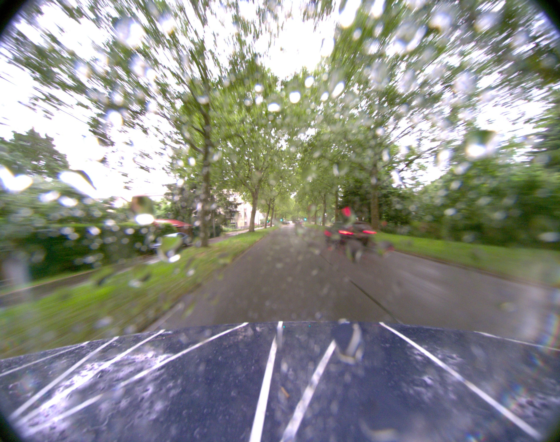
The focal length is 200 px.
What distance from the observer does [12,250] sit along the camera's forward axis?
811 cm

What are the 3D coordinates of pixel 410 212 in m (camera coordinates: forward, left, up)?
(24.15, -15.85, 1.30)

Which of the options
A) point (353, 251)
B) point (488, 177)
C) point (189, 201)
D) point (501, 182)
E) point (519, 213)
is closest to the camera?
point (353, 251)

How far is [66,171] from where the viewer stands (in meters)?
26.8

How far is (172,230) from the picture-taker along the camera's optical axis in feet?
62.6

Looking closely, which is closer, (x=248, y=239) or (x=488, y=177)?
(x=248, y=239)

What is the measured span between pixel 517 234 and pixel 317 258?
13.2 m

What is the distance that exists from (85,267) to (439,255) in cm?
1719

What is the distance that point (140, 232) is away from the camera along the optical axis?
1484 centimetres

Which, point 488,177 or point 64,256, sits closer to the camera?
point 64,256

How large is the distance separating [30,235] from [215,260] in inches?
337

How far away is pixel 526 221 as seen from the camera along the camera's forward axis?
11591 millimetres

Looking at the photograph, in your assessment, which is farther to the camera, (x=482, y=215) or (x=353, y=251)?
(x=482, y=215)

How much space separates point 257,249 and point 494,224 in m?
16.6

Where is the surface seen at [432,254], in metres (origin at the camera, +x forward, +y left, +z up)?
(8.05, -6.21, -1.26)

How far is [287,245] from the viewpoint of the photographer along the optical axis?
1305cm

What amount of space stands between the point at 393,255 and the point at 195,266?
27.1ft

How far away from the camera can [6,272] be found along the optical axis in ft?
25.8

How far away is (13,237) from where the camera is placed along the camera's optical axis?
8335 millimetres

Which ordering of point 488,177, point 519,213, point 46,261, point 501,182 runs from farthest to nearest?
point 488,177 → point 501,182 → point 519,213 → point 46,261

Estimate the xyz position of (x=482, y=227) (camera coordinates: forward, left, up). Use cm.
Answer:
(1438, -1473, -29)

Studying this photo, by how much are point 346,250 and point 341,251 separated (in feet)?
3.09

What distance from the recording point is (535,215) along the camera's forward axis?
36.8 feet
